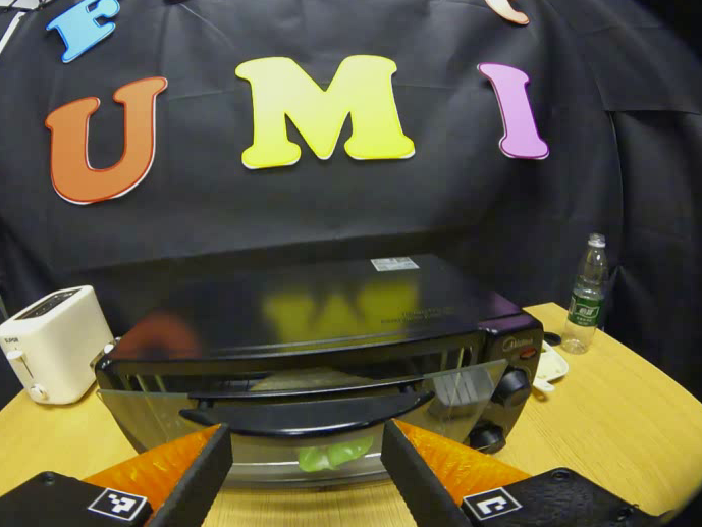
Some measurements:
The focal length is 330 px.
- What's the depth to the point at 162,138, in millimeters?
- Estimated at 521 mm.
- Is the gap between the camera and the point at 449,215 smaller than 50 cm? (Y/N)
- N
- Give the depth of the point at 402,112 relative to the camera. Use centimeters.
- 60.2 cm from the camera.
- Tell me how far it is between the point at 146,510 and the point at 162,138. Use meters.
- Roughly 0.673 m in a straight line.
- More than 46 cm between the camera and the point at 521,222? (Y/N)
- Y
